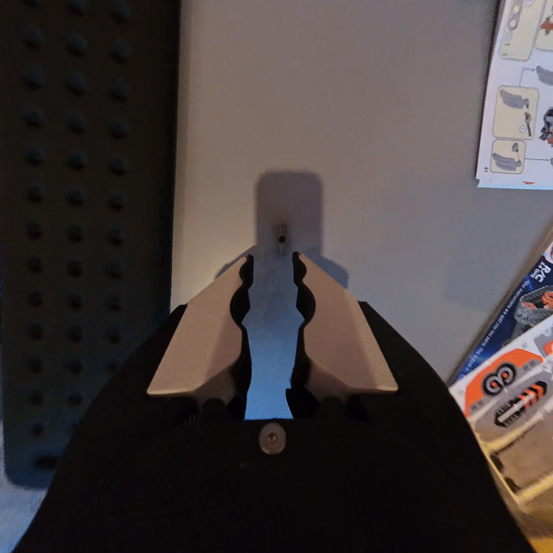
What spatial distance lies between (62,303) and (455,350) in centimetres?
28.9

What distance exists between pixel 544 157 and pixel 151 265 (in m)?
0.30

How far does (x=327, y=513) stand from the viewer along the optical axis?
0.132 ft

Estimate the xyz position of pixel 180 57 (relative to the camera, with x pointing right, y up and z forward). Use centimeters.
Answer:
(-6.6, 15.0, 15.8)

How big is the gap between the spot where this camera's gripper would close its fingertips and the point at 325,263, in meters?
0.05

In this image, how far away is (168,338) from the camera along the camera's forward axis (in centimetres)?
7.9

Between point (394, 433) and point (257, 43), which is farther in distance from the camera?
point (257, 43)

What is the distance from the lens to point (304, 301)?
0.10m

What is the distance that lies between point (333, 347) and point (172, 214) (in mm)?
145

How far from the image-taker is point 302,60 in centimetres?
16.4

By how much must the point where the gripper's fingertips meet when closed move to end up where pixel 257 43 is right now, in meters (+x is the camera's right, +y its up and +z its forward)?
(-0.011, 0.148, 0.007)

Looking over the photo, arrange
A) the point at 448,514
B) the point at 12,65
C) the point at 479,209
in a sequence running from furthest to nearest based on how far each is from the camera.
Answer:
the point at 479,209 → the point at 12,65 → the point at 448,514

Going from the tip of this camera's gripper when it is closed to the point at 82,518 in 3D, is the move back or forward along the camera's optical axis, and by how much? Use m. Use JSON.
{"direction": "back", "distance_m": 0.113}

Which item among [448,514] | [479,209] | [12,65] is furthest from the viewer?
[479,209]

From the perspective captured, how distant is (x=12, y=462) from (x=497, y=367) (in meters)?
0.36

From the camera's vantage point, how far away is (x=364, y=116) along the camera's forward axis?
17.0 cm

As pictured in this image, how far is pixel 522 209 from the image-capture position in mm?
184

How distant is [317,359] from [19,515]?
1.20 m

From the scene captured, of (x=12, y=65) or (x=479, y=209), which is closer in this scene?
(x=12, y=65)

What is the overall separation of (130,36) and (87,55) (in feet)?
0.09

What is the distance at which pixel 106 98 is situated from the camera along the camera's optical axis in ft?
0.45

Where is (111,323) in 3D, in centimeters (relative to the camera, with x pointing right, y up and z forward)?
(-10.7, -3.0, 15.0)

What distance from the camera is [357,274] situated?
18.1 cm

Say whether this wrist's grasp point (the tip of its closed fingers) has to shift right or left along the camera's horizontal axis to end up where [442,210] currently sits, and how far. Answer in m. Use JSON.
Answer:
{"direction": "right", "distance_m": 0.130}

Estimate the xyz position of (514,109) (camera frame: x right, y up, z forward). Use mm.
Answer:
(179, 126, 174)

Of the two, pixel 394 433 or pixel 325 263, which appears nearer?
pixel 394 433

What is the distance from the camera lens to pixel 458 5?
0.17 m
